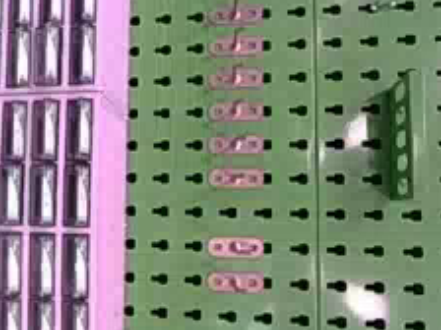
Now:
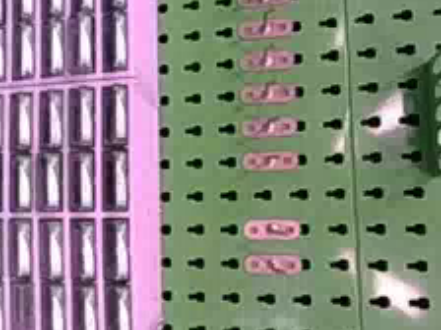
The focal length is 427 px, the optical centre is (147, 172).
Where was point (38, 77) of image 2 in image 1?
[2, 87]
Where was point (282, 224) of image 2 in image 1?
[245, 242]
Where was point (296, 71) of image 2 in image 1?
[264, 90]
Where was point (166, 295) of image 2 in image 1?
[128, 310]
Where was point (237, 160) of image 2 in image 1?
[203, 176]
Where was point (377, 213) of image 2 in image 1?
[337, 234]
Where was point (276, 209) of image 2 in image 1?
[240, 227]
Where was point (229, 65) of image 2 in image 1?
[198, 81]
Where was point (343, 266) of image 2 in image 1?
[303, 285]
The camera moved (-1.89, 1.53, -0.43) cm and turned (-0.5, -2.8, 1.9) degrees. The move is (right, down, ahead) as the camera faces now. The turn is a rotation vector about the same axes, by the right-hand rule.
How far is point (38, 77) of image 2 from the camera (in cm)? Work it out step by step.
In image 1: (2, 87)
Lens distortion: small
With the camera's turn undone = (2, 87) rotated by (0.5, 2.8, -1.9) degrees = (22, 89)
Disparity in x = 22 - 38 = -16 px
Pixels from centre = 22 - 147 = -125 px
Depth = (focal length · move right - pixels from centre · move ahead) / disparity = (427 · (-1.89) - (-125) · (-0.43)) / (-16) = (-807.03 - 53.75) / (-16) = -860.78 / (-16) = 53.8 cm
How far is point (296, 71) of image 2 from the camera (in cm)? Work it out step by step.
In image 1: (264, 90)
Lens distortion: small
With the camera's turn undone = (264, 90) rotated by (0.5, 2.8, -1.9) degrees = (284, 81)
Disparity in x = 284 - 296 = -12 px
Pixels from centre = 284 - 147 = 137 px
Depth = (focal length · move right - pixels from centre · move ahead) / disparity = (427 · (-1.89) - 137 · (-0.43)) / (-12) = (-807.03 - (-58.91)) / (-12) = -748.12 / (-12) = 62.3 cm
